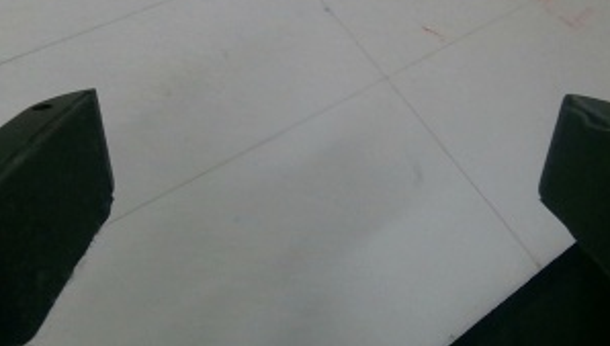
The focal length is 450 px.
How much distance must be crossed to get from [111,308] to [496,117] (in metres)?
0.188

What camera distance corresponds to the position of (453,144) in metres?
0.208

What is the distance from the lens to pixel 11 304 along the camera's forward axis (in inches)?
2.48

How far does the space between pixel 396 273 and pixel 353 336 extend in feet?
0.099

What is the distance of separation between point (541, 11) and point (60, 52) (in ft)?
0.837

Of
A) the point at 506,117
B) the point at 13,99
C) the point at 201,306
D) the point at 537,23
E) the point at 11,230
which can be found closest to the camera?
the point at 11,230

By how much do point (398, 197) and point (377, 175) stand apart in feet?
0.043

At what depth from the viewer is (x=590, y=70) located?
23.6cm

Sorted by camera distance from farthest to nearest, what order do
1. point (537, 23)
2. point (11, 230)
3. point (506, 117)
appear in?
point (537, 23) > point (506, 117) > point (11, 230)

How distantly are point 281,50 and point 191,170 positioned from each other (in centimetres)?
7.6

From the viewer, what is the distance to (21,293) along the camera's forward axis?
0.211 ft

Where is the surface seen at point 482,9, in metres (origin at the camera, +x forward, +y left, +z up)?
(0.244, -0.099, 0.091)

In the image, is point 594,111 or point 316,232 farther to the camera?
point 316,232

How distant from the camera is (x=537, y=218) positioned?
0.653 feet

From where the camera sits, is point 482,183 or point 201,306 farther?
point 482,183

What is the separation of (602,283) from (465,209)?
0.062 meters

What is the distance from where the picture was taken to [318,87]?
211 mm

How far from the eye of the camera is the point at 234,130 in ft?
0.644

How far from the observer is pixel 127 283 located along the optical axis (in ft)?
0.546

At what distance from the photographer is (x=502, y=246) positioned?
191mm

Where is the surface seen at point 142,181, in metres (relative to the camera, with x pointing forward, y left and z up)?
(0.182, 0.067, -0.003)

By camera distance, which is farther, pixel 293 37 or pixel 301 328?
pixel 293 37

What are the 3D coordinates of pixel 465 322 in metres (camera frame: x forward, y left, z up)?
(0.177, -0.063, -0.058)
